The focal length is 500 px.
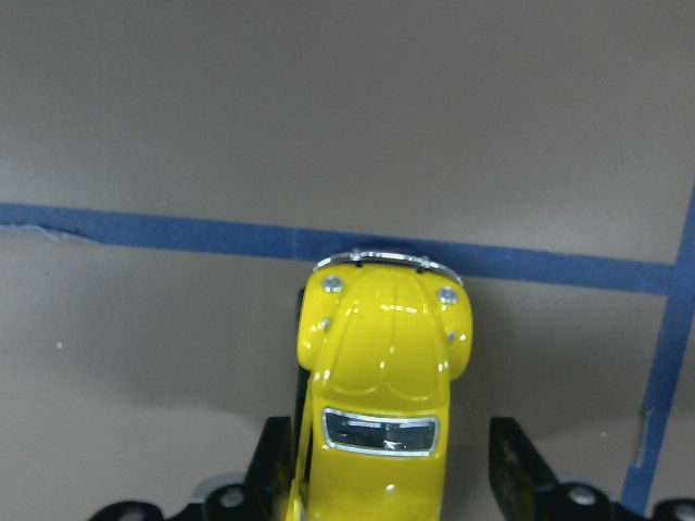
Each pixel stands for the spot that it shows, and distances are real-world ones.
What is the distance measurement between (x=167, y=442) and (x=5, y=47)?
5.00 inches

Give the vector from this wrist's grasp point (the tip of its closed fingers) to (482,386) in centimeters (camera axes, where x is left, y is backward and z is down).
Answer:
(-3.1, -0.3, -1.7)

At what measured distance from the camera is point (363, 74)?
0.143 metres

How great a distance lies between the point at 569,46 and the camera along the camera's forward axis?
143 mm

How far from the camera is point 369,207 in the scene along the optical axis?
15.1 cm

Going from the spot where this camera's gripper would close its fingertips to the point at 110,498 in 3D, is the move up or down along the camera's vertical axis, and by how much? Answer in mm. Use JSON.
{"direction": "down", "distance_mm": 22}

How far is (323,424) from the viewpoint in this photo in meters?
0.127

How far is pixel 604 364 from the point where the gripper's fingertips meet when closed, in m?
0.074

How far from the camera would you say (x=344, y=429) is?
4.98 inches

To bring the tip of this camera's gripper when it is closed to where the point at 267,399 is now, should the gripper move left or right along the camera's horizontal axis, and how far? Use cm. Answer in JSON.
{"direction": "left", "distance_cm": 3.9}

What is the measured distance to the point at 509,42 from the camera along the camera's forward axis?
14.2 centimetres

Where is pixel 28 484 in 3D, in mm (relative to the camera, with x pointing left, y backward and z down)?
(108, -166, 75)

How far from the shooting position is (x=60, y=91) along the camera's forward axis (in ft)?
0.465

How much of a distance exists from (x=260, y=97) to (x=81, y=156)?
55mm

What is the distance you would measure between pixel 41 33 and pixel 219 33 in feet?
0.162

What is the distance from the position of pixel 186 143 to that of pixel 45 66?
44 millimetres

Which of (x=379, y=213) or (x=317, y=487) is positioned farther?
(x=379, y=213)

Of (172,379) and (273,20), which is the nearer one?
(273,20)

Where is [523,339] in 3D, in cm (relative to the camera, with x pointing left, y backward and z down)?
(-5.5, -16.0, 2.5)

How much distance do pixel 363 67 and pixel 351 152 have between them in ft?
0.078

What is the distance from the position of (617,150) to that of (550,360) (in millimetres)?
68

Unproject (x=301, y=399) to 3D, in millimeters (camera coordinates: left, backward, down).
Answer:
(15, -148, 42)

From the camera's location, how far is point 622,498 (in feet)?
0.568

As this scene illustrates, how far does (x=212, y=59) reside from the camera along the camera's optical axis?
0.463ft
